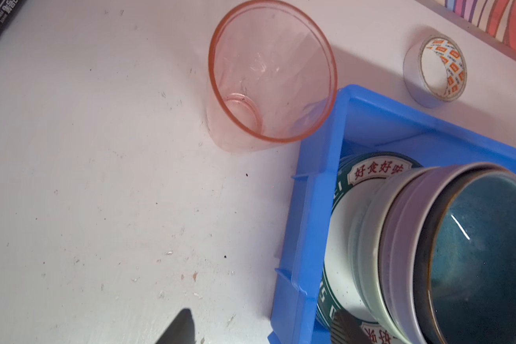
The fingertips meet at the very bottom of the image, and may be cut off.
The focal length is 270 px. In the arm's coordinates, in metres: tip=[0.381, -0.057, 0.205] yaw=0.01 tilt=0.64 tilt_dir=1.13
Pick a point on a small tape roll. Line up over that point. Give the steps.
Small tape roll: pixel (436, 70)
Spot straight below the gripper: (203, 246)
Error right in the image ≈ 0.329 m
Error up in the image ≈ 0.223 m
Image right, in the arm's axes = (cos(yaw), sin(yaw)) = (cos(0.01), sin(0.01)) = (1.000, 0.010)
Image up, in the arm's axes = (-sin(yaw), cos(yaw)) = (-0.010, 1.000)
Move = error right × image right + error up × image up = 0.329 × (1.000, 0.010) + 0.223 × (-0.010, 1.000) = (0.327, 0.226) m
Target = tip + move = (0.381, -0.057) + (0.327, 0.226) = (0.708, 0.169) m
Distance to move = √(0.327² + 0.226²) = 0.397 m
Lined up already (within 0.02 m)? 0.397 ≥ 0.02, so no
